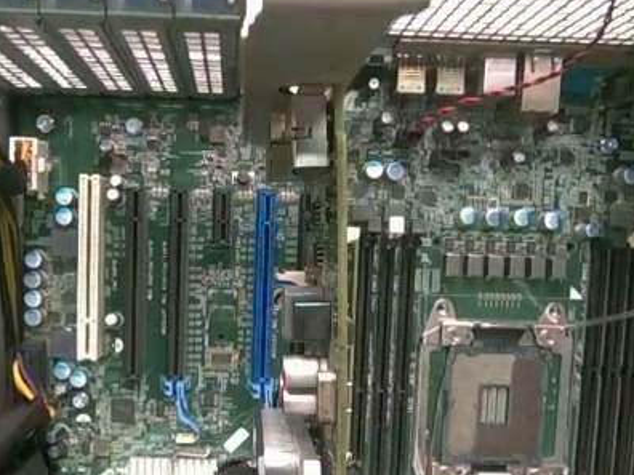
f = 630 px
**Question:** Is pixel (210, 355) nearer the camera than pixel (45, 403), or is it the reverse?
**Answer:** Pixel (45, 403)

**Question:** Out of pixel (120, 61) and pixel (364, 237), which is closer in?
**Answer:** Pixel (120, 61)

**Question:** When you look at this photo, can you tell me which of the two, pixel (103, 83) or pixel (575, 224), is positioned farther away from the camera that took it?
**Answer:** Pixel (575, 224)

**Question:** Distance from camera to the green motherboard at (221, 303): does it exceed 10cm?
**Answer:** Yes

